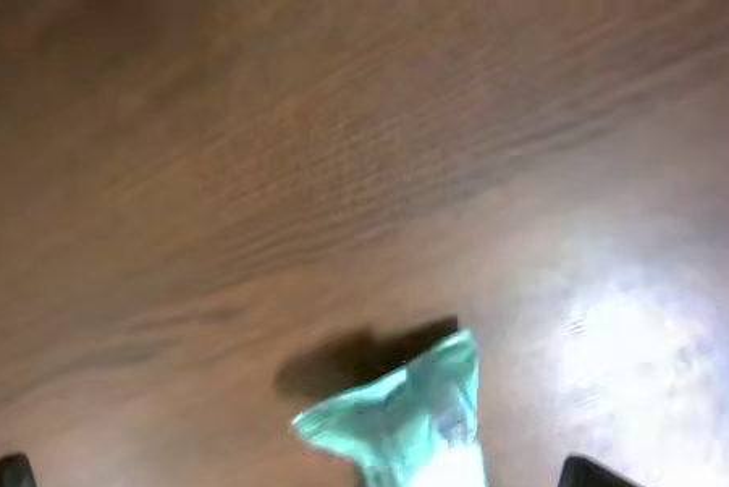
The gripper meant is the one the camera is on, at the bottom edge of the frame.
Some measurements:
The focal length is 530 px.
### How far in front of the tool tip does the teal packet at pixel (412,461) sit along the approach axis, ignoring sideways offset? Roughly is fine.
Along the gripper's pointing direction, the teal packet at pixel (412,461) lies ahead of the fingertips by 88 mm.

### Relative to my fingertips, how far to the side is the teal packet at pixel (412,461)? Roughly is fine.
To line the gripper up with the teal packet at pixel (412,461), it needs to move 45 mm to the right.

